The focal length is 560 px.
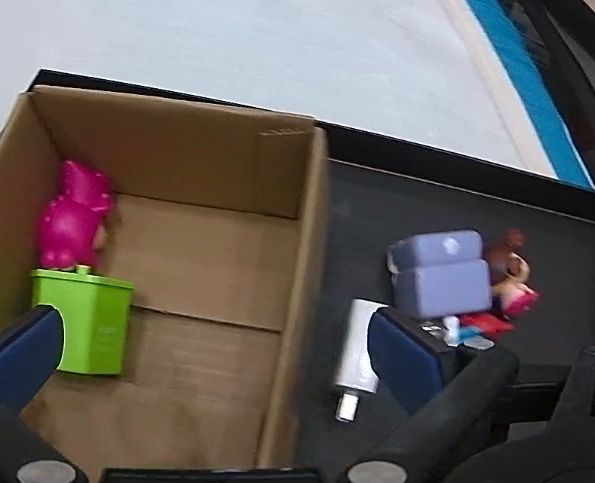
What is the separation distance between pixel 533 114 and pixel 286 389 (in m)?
0.291

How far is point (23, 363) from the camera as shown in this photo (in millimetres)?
102

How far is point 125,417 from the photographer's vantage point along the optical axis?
0.277 metres

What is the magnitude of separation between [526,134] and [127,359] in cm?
30.4

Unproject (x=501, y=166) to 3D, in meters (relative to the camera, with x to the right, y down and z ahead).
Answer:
(0.124, -0.042, 0.323)

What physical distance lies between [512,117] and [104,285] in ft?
0.978

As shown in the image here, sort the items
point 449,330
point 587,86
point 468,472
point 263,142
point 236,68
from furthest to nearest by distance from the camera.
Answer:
point 587,86
point 236,68
point 449,330
point 263,142
point 468,472

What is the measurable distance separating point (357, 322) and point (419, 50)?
0.736 feet

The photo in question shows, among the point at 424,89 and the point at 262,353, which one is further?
the point at 424,89

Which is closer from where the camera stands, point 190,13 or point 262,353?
point 262,353

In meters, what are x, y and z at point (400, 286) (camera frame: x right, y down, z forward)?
(0.057, 0.025, 0.305)

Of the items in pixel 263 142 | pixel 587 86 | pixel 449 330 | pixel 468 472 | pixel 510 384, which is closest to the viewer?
pixel 468 472

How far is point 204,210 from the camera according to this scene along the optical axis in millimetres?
326

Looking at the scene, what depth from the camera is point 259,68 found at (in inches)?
15.15

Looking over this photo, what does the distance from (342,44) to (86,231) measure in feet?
0.765

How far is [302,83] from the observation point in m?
0.382

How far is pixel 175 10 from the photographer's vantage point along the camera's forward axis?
0.402m

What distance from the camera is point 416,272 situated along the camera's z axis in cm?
28.6

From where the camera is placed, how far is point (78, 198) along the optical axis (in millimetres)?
289

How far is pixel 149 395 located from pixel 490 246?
22.0 centimetres

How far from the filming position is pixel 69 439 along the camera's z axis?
10.53 inches

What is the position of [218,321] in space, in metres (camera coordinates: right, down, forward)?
(-0.042, 0.044, 0.301)
